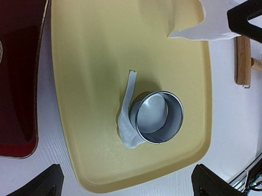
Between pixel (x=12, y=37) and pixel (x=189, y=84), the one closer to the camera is pixel (x=12, y=37).
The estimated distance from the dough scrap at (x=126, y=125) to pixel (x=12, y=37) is 7 inches.
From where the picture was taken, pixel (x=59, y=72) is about 6 inches away.
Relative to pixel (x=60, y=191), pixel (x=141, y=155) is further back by 5 inches.
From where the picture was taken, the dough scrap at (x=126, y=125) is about 8 inches away.
